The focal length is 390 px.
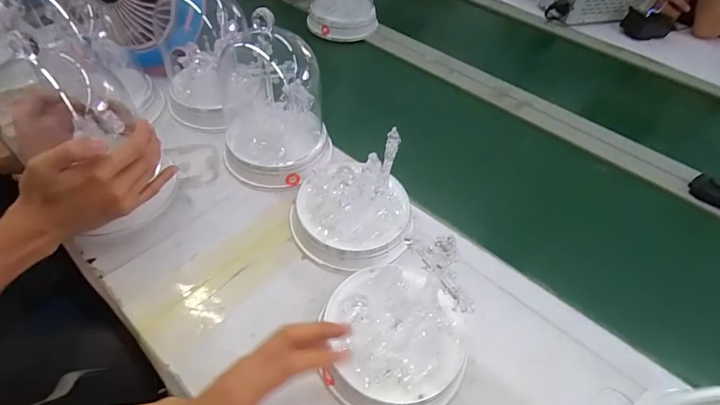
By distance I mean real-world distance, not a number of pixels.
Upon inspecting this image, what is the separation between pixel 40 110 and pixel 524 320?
0.610 metres

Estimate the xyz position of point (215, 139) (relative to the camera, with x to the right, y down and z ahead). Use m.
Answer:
(-0.216, -0.094, 0.574)

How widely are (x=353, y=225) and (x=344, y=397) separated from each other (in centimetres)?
18.1

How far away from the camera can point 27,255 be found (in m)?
0.381

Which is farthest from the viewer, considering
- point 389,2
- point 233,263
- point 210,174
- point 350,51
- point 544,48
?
point 389,2

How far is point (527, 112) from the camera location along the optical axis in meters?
0.687

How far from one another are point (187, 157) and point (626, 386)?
0.593 meters

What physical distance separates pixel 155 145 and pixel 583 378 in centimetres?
53.1

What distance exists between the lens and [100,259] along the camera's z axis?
438mm

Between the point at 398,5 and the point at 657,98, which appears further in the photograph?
the point at 398,5

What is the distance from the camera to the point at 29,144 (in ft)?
1.566

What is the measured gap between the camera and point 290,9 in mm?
887

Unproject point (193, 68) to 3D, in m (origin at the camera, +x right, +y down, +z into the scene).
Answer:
(-0.246, -0.197, 0.567)

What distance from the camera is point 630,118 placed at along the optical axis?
1131mm

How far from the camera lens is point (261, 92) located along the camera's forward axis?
0.532 metres

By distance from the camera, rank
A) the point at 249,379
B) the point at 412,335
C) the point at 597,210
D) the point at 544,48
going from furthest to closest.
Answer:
1. the point at 544,48
2. the point at 597,210
3. the point at 412,335
4. the point at 249,379

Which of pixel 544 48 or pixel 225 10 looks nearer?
pixel 225 10

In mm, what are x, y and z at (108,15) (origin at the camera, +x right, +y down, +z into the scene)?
(-368, -274, 564)

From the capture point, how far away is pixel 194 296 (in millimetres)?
415

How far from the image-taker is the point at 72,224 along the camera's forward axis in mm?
398

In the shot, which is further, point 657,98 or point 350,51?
point 657,98

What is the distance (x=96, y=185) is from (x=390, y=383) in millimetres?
346

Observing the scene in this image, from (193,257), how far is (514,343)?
369mm
